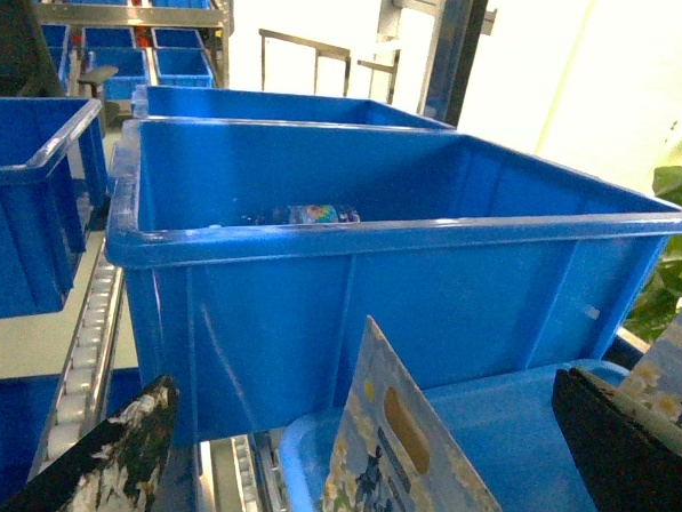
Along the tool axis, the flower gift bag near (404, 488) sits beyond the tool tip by six centimetres.
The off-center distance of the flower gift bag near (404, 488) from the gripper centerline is three centimetres to the right.
